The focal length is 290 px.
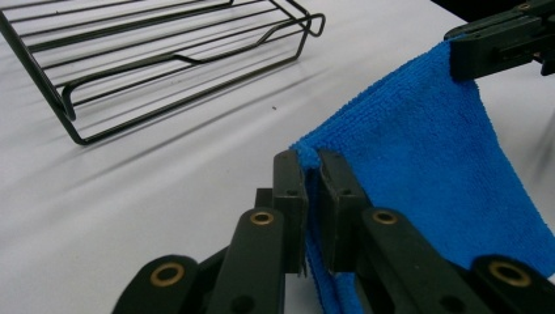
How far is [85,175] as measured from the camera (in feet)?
0.544

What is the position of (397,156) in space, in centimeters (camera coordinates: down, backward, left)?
(0.0, -14.7, -6.2)

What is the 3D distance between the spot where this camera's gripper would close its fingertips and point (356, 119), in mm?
37

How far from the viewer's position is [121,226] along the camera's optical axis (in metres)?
0.153

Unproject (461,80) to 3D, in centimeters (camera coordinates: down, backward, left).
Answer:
(-4.2, -15.4, -10.0)

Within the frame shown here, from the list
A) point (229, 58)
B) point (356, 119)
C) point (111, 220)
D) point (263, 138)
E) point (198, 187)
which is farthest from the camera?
point (229, 58)

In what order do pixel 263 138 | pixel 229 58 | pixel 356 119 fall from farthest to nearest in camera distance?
pixel 229 58, pixel 263 138, pixel 356 119

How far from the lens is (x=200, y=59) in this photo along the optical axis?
9.52 inches

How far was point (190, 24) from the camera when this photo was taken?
0.903 feet

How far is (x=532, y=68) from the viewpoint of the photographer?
36.4 cm

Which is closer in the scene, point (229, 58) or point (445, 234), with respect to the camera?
point (445, 234)

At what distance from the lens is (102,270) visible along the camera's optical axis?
14.0 centimetres

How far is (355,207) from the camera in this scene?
66 mm

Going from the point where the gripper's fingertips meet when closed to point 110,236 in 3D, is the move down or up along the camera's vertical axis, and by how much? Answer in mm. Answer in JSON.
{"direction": "down", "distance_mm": 34}

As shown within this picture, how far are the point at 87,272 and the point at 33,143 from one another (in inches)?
3.61

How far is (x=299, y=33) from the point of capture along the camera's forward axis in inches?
12.04

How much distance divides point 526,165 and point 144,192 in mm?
311

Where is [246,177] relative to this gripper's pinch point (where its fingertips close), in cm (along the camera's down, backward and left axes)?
(0.6, -7.4, 3.0)

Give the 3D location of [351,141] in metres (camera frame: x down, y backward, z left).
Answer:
(-0.007, -0.125, -0.032)

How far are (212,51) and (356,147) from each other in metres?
0.185

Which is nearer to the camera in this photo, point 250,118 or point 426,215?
point 426,215

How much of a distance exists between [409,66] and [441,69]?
22mm

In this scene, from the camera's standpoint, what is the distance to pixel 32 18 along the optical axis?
9.12 inches

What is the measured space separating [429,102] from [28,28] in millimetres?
301

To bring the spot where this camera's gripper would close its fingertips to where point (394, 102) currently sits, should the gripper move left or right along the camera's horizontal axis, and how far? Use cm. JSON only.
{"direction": "right", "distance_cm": 4.6}

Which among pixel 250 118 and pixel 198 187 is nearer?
pixel 198 187

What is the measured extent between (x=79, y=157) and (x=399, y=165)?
0.186 m
